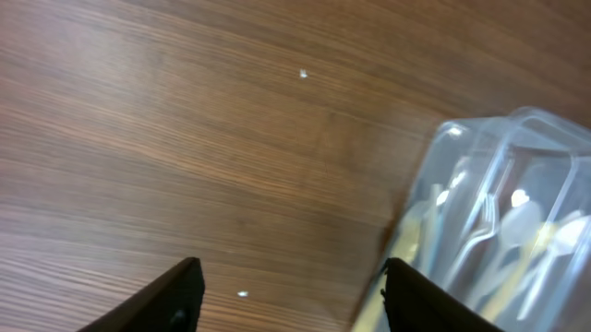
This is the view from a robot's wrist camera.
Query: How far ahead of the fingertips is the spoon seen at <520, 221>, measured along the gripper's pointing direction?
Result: approx. 23.3cm
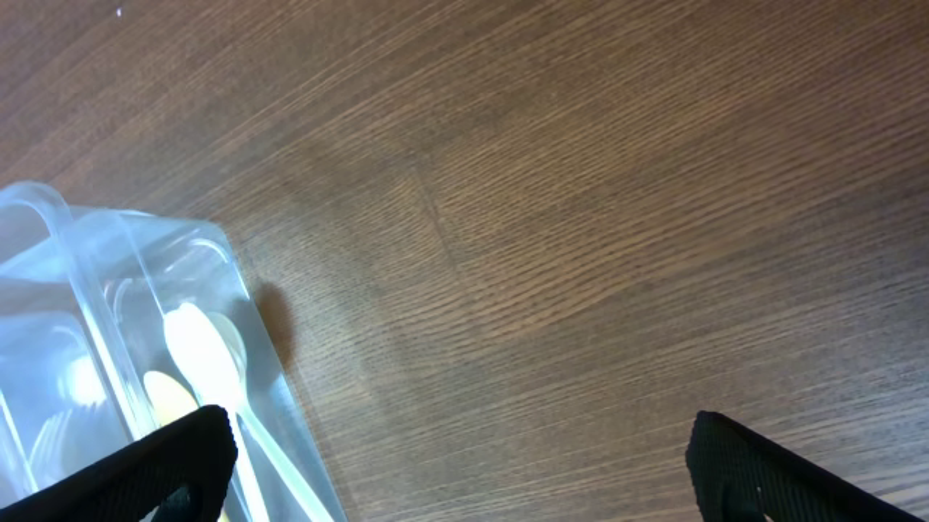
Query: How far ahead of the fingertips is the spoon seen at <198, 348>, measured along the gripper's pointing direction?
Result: approx. 14.0cm
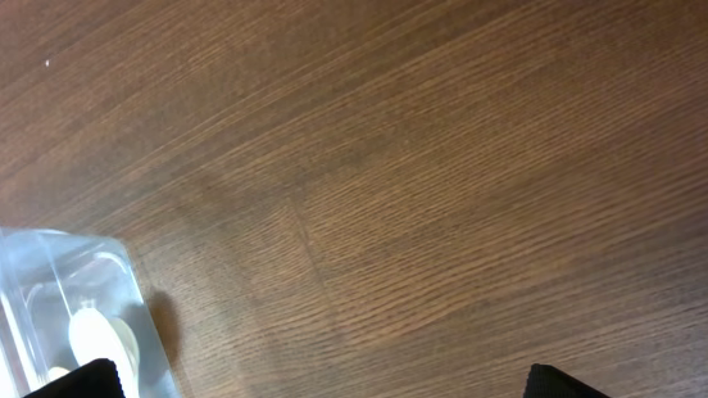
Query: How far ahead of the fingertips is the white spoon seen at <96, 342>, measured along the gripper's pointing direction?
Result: approx. 13.7cm
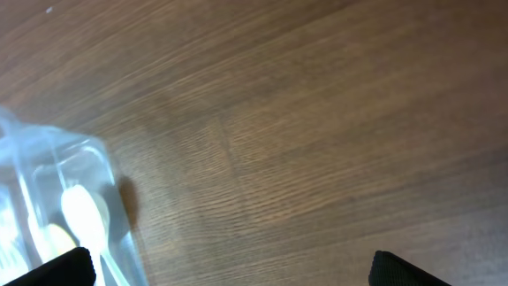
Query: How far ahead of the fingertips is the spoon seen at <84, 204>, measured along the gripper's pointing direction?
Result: approx. 14.3cm
